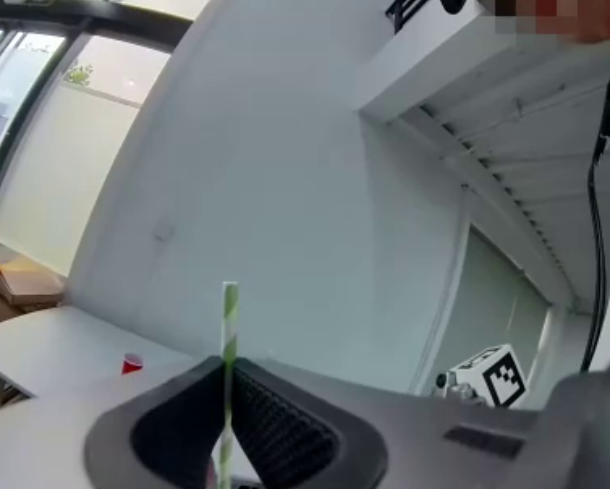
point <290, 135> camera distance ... 132.2 cm
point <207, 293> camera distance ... 109.2 cm
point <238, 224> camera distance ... 117.3 cm
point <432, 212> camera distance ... 182.0 cm
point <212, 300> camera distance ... 110.2 cm
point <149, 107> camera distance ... 96.1 cm
